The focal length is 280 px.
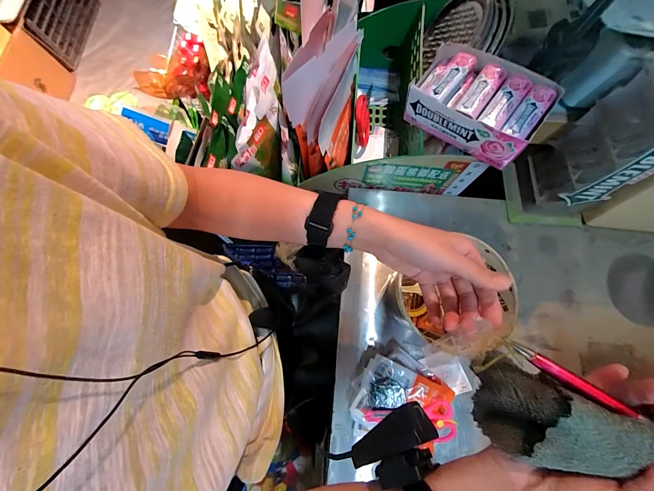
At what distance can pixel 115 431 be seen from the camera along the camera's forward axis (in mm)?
162

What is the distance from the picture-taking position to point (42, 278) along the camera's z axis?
0.472ft

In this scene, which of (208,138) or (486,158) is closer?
(486,158)

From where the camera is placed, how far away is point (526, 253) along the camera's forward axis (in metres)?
0.50

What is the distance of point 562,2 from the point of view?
18.17 inches

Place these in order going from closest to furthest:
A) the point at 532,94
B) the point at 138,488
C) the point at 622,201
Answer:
the point at 138,488
the point at 532,94
the point at 622,201

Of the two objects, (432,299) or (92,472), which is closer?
(92,472)

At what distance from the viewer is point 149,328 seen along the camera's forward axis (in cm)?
19.2

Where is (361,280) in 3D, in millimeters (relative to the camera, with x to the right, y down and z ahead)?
(60, 61, 492)

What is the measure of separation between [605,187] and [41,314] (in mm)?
622

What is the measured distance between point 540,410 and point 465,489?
0.08m

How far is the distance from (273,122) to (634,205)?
2.014 ft

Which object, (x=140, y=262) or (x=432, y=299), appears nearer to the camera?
(x=140, y=262)

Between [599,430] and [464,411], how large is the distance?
302mm

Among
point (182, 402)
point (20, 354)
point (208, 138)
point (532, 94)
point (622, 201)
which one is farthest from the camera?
point (208, 138)

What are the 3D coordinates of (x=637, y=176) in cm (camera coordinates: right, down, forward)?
(42.1, -9.4, 38.6)

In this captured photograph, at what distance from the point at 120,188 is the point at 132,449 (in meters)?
0.17

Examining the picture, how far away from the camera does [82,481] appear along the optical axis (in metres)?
0.14

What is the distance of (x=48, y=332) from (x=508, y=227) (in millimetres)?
599

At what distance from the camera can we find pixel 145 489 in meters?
0.16

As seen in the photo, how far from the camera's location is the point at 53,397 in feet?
0.46

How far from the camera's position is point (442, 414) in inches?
16.27

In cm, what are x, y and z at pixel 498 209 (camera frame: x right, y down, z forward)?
(31.2, -6.5, 51.9)
